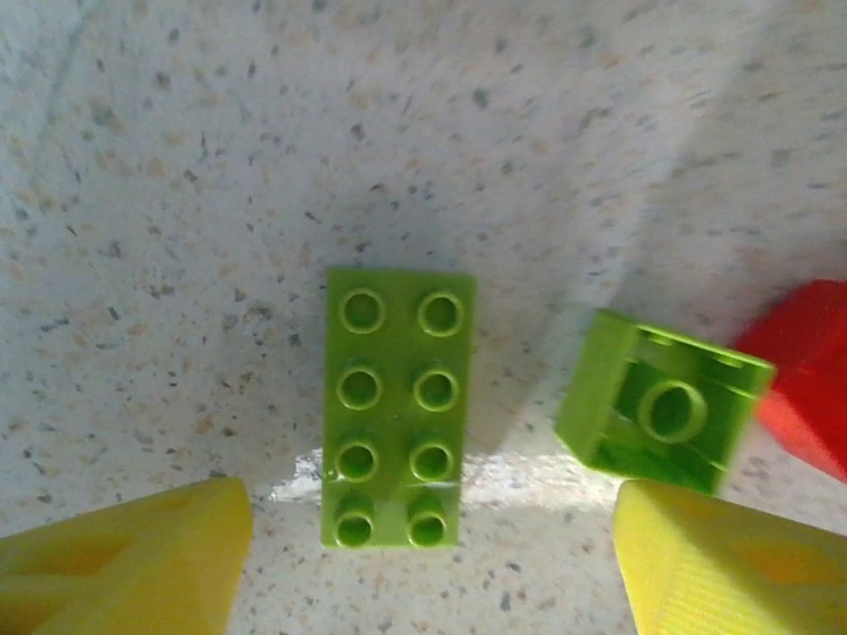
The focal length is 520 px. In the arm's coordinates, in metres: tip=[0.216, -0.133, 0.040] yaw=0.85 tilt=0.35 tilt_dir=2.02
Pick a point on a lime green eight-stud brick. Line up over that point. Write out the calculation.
Lime green eight-stud brick: pixel (397, 423)
Where the gripper would land: (419, 465)
Gap right in the picture ≈ -0.004 m
Gap up in the picture ≈ 0.008 m
Picture right, in the arm's axes = (cos(yaw), sin(yaw)) = (cos(0.85), sin(0.85)) = (0.660, 0.751)
Picture up, in the arm's axes = (-sin(yaw), cos(yaw)) = (-0.751, 0.660)
Move = gap right × picture right + gap up × picture up = -0.004 × (0.660, 0.751) + 0.008 × (-0.751, 0.660) = (-0.009, 0.002) m
Goal = tip + move = (0.216, -0.133) + (-0.009, 0.002) = (0.207, -0.131) m
Distance to move = √((-0.009)² + 0.002²) = 0.009 m
Already lined up (within 0.02 m)? 0.009 < 0.02, so yes
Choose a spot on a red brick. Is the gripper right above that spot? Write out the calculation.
Red brick: pixel (809, 377)
Where the gripper would land: (419, 465)
Gap right in the picture ≈ 0.081 m
Gap up in the picture ≈ 0.019 m
Picture right, in the arm's axes = (cos(yaw), sin(yaw)) = (cos(0.85), sin(0.85)) = (0.660, 0.751)
Picture up, in the arm's axes = (-sin(yaw), cos(yaw)) = (-0.751, 0.660)
Move = gap right × picture right + gap up × picture up = 0.081 × (0.660, 0.751) + 0.019 × (-0.751, 0.660) = (0.039, 0.073) m
Goal = tip + move = (0.216, -0.133) + (0.039, 0.073) = (0.255, -0.060) m
Distance to move = √(0.039² + 0.073²) = 0.083 m
Lined up (within 0.02 m)? 0.083 ≥ 0.02, so no
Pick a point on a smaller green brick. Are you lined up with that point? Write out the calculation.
Smaller green brick: pixel (659, 410)
Where the gripper would land: (419, 465)
Gap right in the picture ≈ 0.051 m
Gap up in the picture ≈ 0.012 m
Picture right, in the arm's axes = (cos(yaw), sin(yaw)) = (cos(0.85), sin(0.85)) = (0.660, 0.751)
Picture up, in the arm's axes = (-sin(yaw), cos(yaw)) = (-0.751, 0.660)
Move = gap right × picture right + gap up × picture up = 0.051 × (0.660, 0.751) + 0.012 × (-0.751, 0.660) = (0.025, 0.046) m
Goal = tip + move = (0.216, -0.133) + (0.025, 0.046) = (0.241, -0.087) m
Distance to move = √(0.025² + 0.046²) = 0.052 m
Lined up (within 0.02 m)? 0.052 ≥ 0.02, so no
